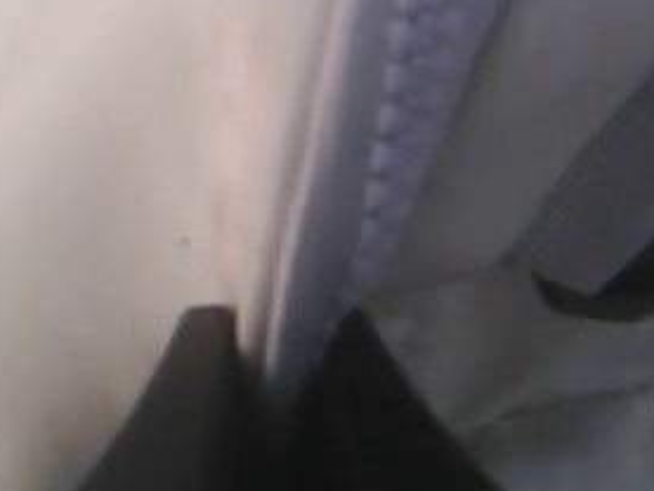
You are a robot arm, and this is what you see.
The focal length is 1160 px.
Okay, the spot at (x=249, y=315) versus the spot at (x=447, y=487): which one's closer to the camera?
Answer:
the spot at (x=447, y=487)
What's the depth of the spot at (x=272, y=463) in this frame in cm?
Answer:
10 centimetres
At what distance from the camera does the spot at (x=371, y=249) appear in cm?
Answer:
10 centimetres
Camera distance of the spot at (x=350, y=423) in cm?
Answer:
9 centimetres
